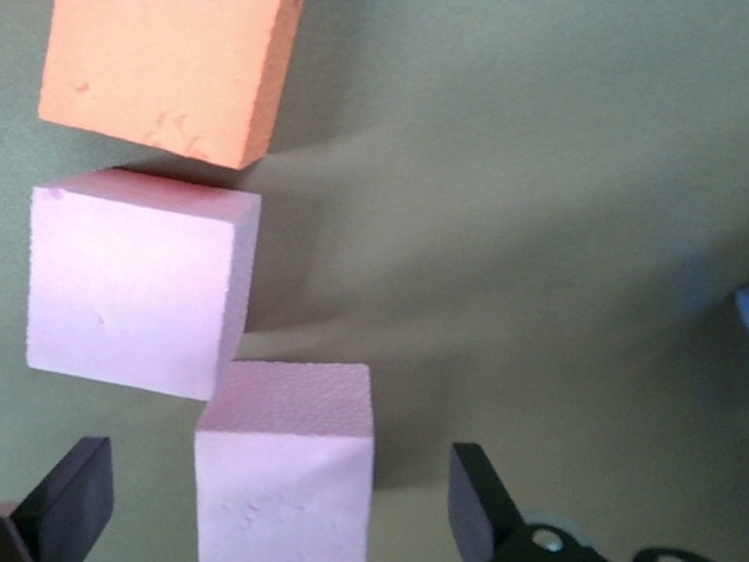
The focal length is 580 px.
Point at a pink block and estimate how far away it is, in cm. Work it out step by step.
Position in the image: (285, 445)
Edges: (198, 475), (371, 480)
Apparent size = √((371 − 198)² + (480 − 475)²) = 173 px
True size ≈ 5.8 cm
Distance from the camera = focal length × true size / apparent size = 580 × 5.8 / 173 = 19.4 cm
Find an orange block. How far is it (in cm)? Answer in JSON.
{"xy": [175, 20], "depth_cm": 15.8}
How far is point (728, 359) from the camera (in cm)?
23.2
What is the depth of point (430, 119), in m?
0.217
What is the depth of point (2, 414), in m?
0.257
